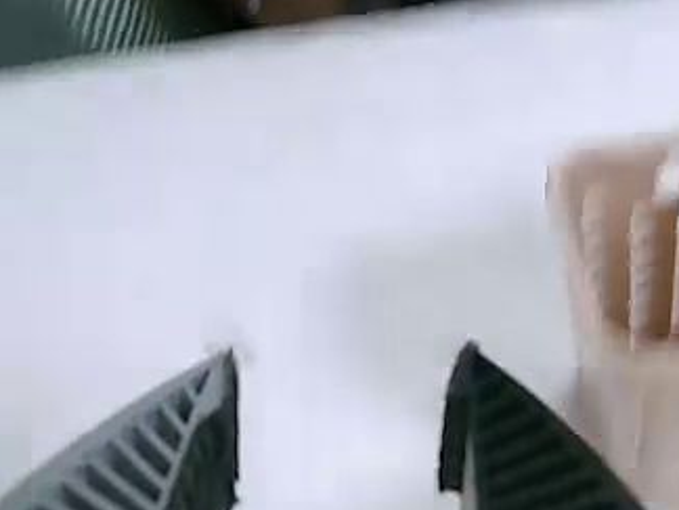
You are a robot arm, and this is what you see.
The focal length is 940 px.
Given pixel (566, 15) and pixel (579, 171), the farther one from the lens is pixel (566, 15).
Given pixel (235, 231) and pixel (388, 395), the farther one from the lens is pixel (235, 231).
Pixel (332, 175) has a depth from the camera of 0.496m.
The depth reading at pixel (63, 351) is 0.484m.
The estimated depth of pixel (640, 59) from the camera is 0.485m.
